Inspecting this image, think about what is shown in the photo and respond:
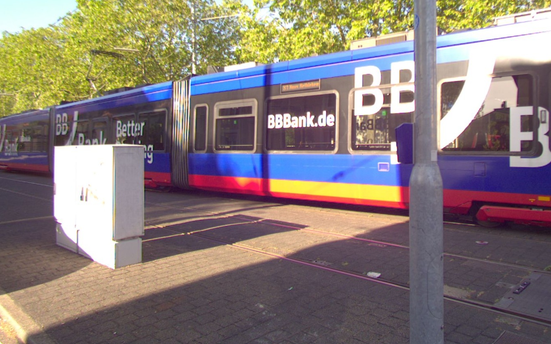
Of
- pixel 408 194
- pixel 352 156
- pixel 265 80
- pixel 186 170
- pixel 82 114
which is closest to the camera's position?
pixel 408 194

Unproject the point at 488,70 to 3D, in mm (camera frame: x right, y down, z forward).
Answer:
(3363, -1553, 6102)

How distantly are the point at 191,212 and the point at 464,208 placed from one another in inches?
283

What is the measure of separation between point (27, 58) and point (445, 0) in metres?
48.3

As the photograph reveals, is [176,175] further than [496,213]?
Yes

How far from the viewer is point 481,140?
20.7 feet

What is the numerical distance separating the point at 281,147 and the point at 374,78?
2.59 meters

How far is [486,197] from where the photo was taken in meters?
6.33

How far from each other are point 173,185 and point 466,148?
8.24 m

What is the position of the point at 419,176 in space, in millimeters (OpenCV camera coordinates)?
(2524, 78, 7027)

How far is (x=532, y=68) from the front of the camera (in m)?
5.79

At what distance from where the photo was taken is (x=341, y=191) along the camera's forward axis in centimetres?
815

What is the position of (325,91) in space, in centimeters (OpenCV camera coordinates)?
(103, -161, 834)

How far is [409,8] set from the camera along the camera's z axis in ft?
5.75

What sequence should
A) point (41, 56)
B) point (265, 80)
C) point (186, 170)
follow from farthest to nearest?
point (41, 56) → point (186, 170) → point (265, 80)

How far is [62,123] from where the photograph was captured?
18.7m

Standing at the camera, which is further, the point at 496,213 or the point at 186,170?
the point at 186,170

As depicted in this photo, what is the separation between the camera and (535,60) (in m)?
5.76

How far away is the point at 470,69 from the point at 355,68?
221cm

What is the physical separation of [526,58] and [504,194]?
205 centimetres

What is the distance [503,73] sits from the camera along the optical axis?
19.8 ft

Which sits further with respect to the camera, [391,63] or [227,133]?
[227,133]

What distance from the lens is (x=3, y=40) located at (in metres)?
52.8
